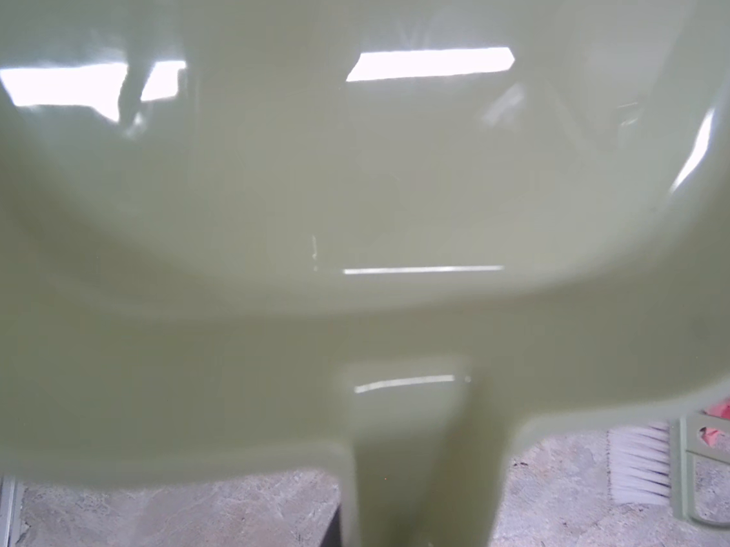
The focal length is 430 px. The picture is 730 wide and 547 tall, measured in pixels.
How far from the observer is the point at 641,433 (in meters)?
0.284

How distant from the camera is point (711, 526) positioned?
0.273 metres

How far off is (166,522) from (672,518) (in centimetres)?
34.2

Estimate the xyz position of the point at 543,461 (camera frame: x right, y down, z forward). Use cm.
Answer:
(12.2, 12.0, 28.8)

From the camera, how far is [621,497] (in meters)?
0.281

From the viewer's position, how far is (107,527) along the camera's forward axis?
31.0 cm

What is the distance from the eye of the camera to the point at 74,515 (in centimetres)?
31.3

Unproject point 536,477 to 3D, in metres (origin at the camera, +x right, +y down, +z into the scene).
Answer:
(0.117, 0.130, 0.287)

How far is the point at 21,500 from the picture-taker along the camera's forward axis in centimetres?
32.0

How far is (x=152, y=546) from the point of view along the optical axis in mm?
306

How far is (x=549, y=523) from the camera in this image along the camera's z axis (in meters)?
0.283

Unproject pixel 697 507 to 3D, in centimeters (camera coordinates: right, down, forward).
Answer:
(22.3, 14.7, 27.6)

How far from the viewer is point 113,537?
0.309 meters
